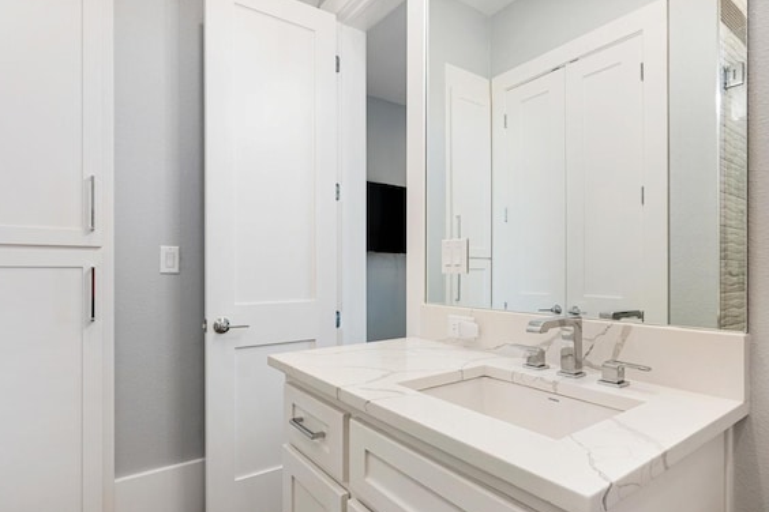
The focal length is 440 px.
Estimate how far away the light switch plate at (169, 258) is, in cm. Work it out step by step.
Edges: (169, 245), (170, 274)
Actual size: about 12.1 cm
Size in pixels = sqrt((170 - 169)^2 + (274 - 245)^2) = 29 px
Depth = focal length * actual size / size in pixels = 440 * 12.1 / 29 = 183.6 cm
